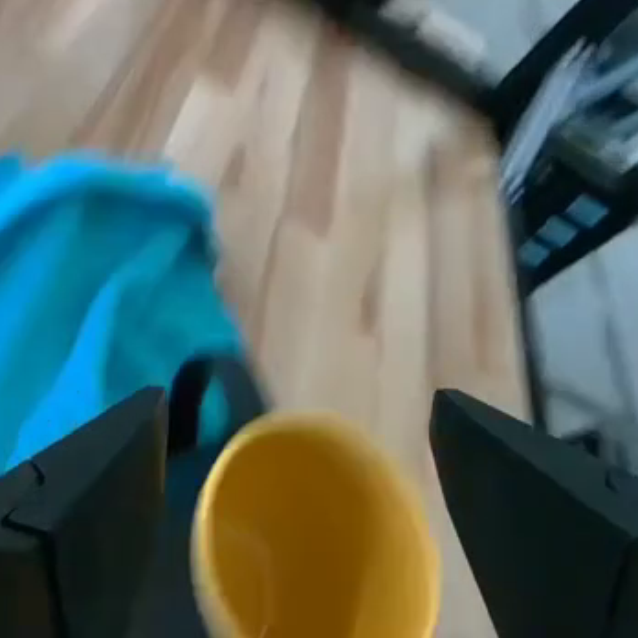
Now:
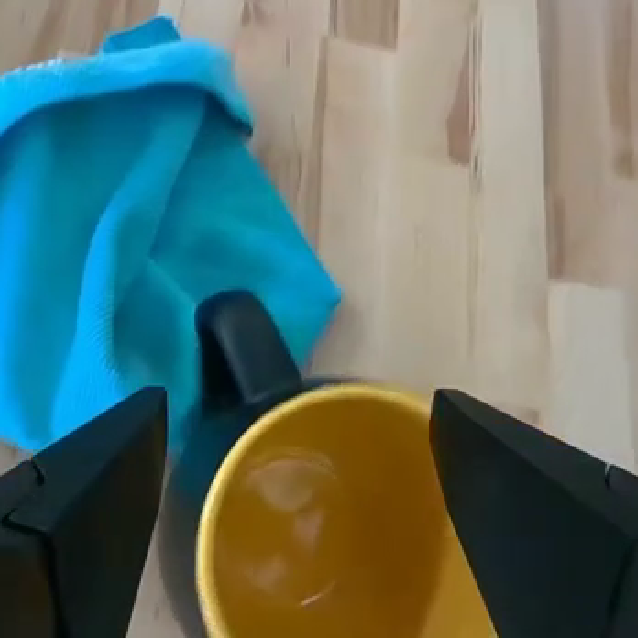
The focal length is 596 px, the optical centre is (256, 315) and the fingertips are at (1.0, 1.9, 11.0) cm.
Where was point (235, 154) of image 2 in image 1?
[200, 279]
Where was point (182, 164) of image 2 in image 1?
[163, 271]
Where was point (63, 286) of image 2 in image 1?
[58, 332]
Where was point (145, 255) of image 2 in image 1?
[130, 326]
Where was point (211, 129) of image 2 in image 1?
[186, 255]
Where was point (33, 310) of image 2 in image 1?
[28, 344]
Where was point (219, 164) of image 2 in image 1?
[187, 282]
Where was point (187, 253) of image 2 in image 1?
[152, 341]
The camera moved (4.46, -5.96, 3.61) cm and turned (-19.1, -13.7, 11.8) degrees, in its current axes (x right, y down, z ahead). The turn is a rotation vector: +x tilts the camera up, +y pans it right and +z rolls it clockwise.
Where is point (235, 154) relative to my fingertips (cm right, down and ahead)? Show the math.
In image 1: (200, 279)
Lens distortion: small
Corrected for the turn = (200, 279) rotated by (19.1, 13.7, -11.8) degrees = (316, 66)
Parallax in y = 66 - 154 = -88 px
Pixels from centre = 66 - 315 = -249 px
Depth = (focal length * move down - pixels from centre * move ahead) / parallax = (596 * (-5.96) - (-249) * 3.61) / (-88) = (-3552.16 - (-898.89)) / (-88) = -2653.27 / (-88) = 30.2 cm
Right of the camera = (x - centre x) * depth / focal length = (235 - 256) * 30.2 / 596 = -1.1 cm
Down from the camera = (y - centre y) * depth / focal length = (154 - 315) * 30.2 / 596 = -8.2 cm
From the fingertips = (right, down, depth) - fingertips = (-1.1, -8.2, 30.2) - (1.0, 1.9, 11.0) = (-2.1, -10.1, 19.2) cm
Would closing now pinch that exact spot? no
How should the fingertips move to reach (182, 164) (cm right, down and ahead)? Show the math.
In image 1: (163, 271)
Lens distortion: small
Corrected for the turn = (163, 271) rotated by (19.1, 13.7, -11.8) degrees = (276, 67)
Parallax in y = 67 - 164 = -97 px
Pixels from centre = 67 - 315 = -248 px
Depth = (focal length * move down - pixels from centre * move ahead) / parallax = (596 * (-5.96) - (-248) * 3.61) / (-97) = (-3552.16 - (-895.28)) / (-97) = -2656.88 / (-97) = 27.4 cm
Right of the camera = (x - centre x) * depth / focal length = (182 - 256) * 27.4 / 596 = -3.4 cm
Down from the camera = (y - centre y) * depth / focal length = (164 - 315) * 27.4 / 596 = -6.9 cm
From the fingertips = (right, down, depth) - fingertips = (-3.4, -6.9, 27.4) - (1.0, 1.9, 11.0) = (-4.4, -8.8, 16.4) cm
Would closing now pinch that exact spot? no
